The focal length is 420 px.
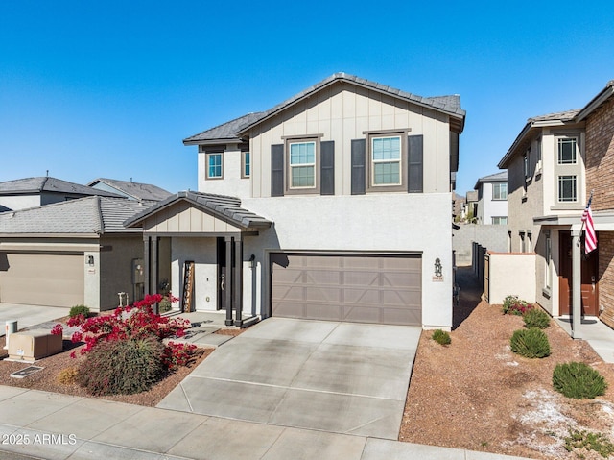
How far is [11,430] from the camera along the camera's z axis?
6980mm

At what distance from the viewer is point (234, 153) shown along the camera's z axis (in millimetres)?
15539

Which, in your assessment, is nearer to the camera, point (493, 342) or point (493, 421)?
point (493, 421)

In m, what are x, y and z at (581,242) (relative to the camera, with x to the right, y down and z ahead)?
(8.49, 0.39, 12.94)

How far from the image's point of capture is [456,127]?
41.9ft

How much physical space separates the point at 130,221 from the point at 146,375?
5.96m

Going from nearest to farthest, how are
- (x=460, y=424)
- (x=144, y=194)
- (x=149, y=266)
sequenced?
(x=460, y=424) → (x=149, y=266) → (x=144, y=194)

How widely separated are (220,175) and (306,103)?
451 centimetres

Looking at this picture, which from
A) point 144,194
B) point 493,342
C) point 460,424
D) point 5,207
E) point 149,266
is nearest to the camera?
point 460,424

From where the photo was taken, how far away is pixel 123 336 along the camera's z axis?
377 inches

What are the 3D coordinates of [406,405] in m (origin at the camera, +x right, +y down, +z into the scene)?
(1.83, 3.23, 7.71)

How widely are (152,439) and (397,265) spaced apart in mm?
8301

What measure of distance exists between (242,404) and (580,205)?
39.7 ft

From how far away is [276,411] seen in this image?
7645 millimetres

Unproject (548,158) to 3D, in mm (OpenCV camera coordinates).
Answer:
(7851, -2310, 13625)

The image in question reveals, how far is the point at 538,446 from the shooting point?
20.5 ft

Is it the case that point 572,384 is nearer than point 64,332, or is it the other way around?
point 572,384

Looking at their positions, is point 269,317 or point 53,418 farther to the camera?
point 269,317

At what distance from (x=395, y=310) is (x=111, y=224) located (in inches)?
440

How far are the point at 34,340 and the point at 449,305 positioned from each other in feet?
35.8

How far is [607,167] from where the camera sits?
1180 cm

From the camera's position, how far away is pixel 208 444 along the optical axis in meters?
6.59

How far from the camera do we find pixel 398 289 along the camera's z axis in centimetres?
1271
